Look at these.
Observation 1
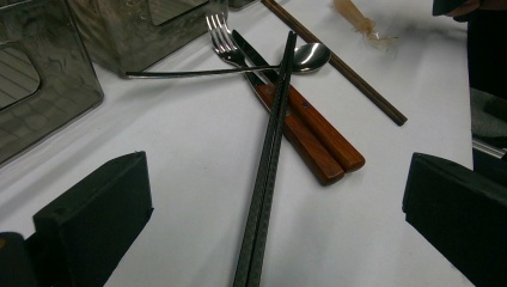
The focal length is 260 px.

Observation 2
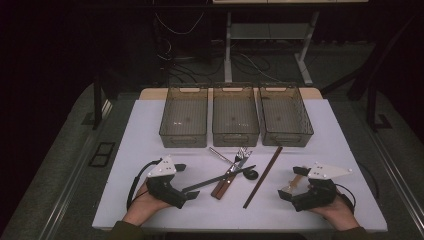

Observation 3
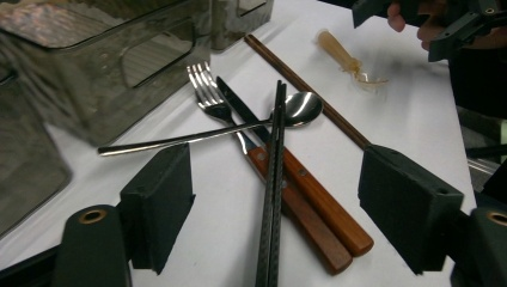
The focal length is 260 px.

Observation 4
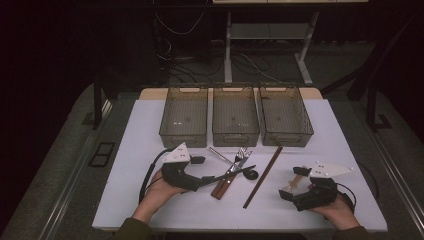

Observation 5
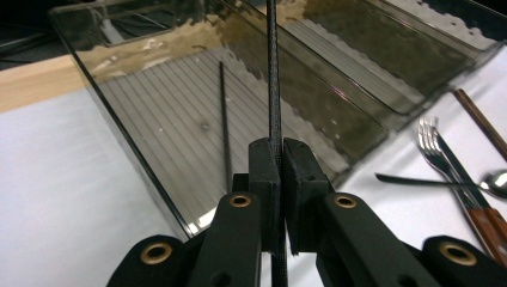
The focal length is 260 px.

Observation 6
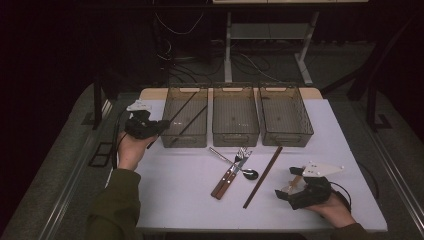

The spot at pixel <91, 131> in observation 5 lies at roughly 24 centimeters from the camera.
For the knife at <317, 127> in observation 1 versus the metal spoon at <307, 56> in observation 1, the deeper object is the metal spoon.
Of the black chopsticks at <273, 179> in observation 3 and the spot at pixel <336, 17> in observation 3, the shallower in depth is the black chopsticks at <273, 179> in observation 3.
